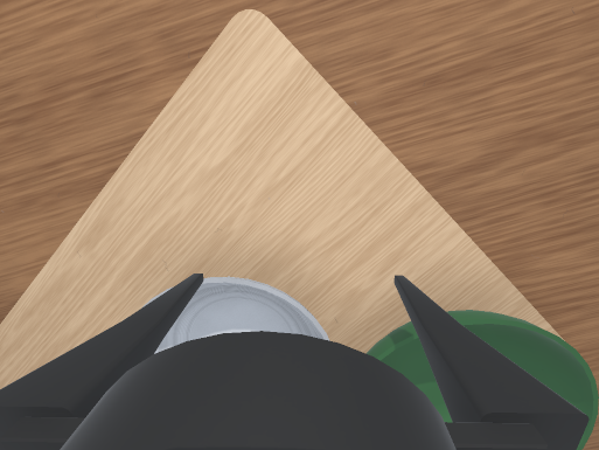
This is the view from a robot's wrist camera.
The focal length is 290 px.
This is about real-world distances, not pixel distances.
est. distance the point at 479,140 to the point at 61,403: 0.217 meters
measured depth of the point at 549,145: 0.170 meters
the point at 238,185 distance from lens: 0.187 meters
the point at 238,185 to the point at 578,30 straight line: 0.212 meters
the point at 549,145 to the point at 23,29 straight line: 0.311 meters
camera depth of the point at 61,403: 0.076 meters
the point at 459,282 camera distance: 0.198 meters
